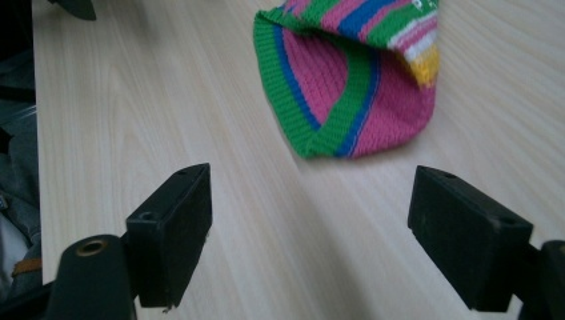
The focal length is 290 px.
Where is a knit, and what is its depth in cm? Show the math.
Pixel: (348, 56)
Edges: (261, 78), (435, 78)
Span in the image = 435 - 261 = 174 px
Physical span ≈ 11.6 cm
Depth = focal length · physical span / span in the image = 290 · 11.6 / 174 = 19.3 cm
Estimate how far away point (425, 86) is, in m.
0.170
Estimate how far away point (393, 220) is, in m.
0.158
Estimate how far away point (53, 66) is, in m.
0.265
